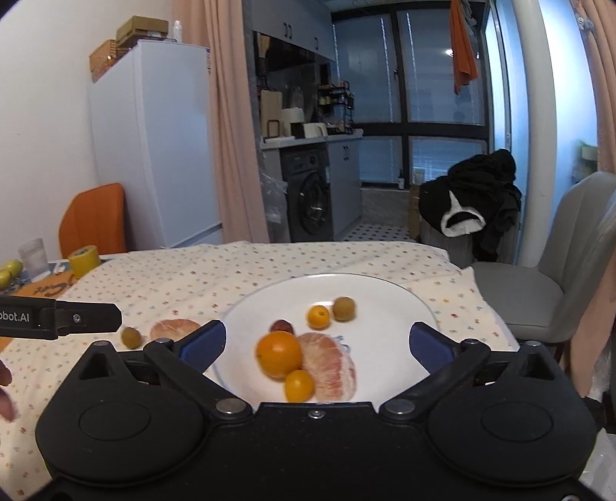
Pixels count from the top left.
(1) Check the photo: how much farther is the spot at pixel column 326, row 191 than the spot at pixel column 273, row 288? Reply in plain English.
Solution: Behind the spot at pixel column 273, row 288, at a greater camera distance, sits the spot at pixel column 326, row 191, by 1790 millimetres.
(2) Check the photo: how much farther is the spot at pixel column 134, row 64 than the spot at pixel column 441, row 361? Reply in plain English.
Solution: Behind the spot at pixel column 441, row 361, at a greater camera distance, sits the spot at pixel column 134, row 64, by 643 millimetres.
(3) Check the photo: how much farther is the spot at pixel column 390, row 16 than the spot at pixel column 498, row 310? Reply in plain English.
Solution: Behind the spot at pixel column 498, row 310, at a greater camera distance, sits the spot at pixel column 390, row 16, by 1240 millimetres.
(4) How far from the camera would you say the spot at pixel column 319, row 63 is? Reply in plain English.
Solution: The spot at pixel column 319, row 63 lies at roughly 2269 millimetres from the camera.
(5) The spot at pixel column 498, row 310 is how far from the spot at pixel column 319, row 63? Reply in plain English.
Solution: The real-world distance between the spot at pixel column 319, row 63 and the spot at pixel column 498, row 310 is approximately 2542 millimetres.
